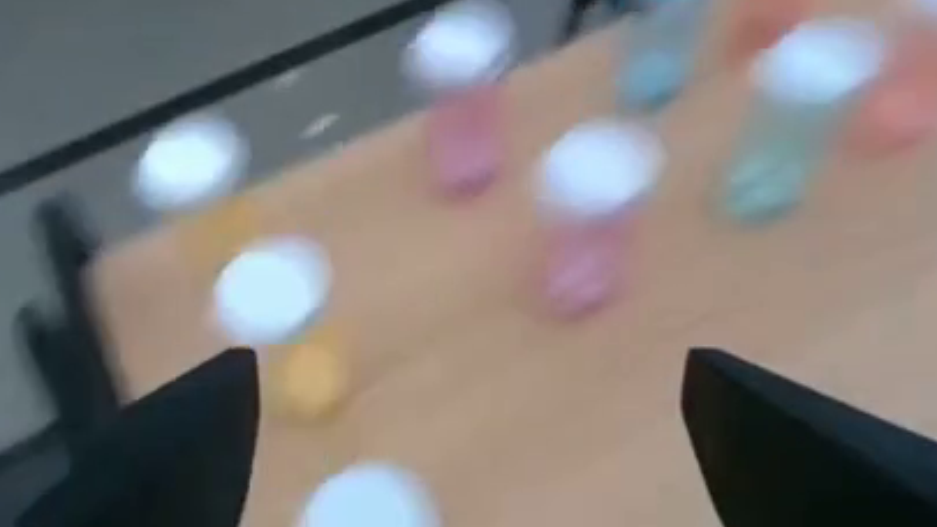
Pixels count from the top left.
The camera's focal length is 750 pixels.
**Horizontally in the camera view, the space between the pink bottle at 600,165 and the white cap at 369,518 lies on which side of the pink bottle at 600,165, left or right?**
left

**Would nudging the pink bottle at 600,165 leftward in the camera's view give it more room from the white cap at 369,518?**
no

